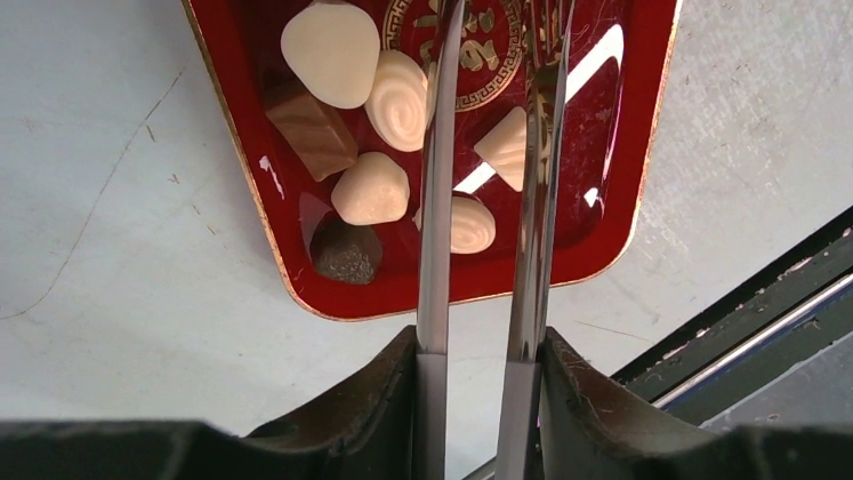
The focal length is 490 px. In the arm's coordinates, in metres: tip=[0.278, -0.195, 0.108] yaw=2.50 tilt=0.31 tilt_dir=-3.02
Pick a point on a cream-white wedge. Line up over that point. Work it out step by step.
Cream-white wedge: at (504, 142)
Where the gripper would land: (479, 333)
Offset right in the image ≈ 0.030 m
Offset up in the image ≈ 0.023 m
Image right, in the arm's axes = (cos(yaw), sin(yaw)) = (cos(2.50), sin(2.50)) = (-0.801, 0.598)
Image up, in the arm's axes = (-sin(yaw), cos(yaw)) = (-0.598, -0.801)
Move = offset right × image right + offset up × image up = 0.030 × (-0.801, 0.598) + 0.023 × (-0.598, -0.801) = (-0.038, 0.000) m
Target = tip + move = (0.278, -0.195) + (-0.038, 0.000) = (0.240, -0.195) m
Length of the move = √((-0.038)² + 0.000²) = 0.038 m
Lined up to begin with (within 0.02 m)? 0.038 ≥ 0.02, so no
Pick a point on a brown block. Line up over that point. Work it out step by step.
Brown block: at (311, 128)
Where the gripper would land: (479, 333)
Offset right in the image ≈ -0.045 m
Offset up in the image ≈ 0.036 m
Image right, in the arm's axes = (cos(yaw), sin(yaw)) = (cos(2.50), sin(2.50)) = (-0.801, 0.598)
Image up, in the arm's axes = (-sin(yaw), cos(yaw)) = (-0.598, -0.801)
Move = offset right × image right + offset up × image up = -0.045 × (-0.801, 0.598) + 0.036 × (-0.598, -0.801) = (0.015, -0.056) m
Target = tip + move = (0.278, -0.195) + (0.015, -0.056) = (0.293, -0.251) m
Length of the move = √(0.015² + (-0.056)²) = 0.058 m
Lined up to begin with (within 0.02 m)? 0.058 ≥ 0.02, so no
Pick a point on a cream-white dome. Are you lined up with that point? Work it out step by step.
Cream-white dome: at (370, 189)
Where the gripper would land: (479, 333)
Offset right in the image ≈ -0.027 m
Offset up in the image ≈ 0.008 m
Image right, in the arm's axes = (cos(yaw), sin(yaw)) = (cos(2.50), sin(2.50)) = (-0.801, 0.598)
Image up, in the arm's axes = (-sin(yaw), cos(yaw)) = (-0.598, -0.801)
Move = offset right × image right + offset up × image up = -0.027 × (-0.801, 0.598) + 0.008 × (-0.598, -0.801) = (0.017, -0.023) m
Target = tip + move = (0.278, -0.195) + (0.017, -0.023) = (0.295, -0.218) m
Length of the move = √(0.017² + (-0.023)²) = 0.029 m
Lined up (within 0.02 m)? 0.029 ≥ 0.02, so no
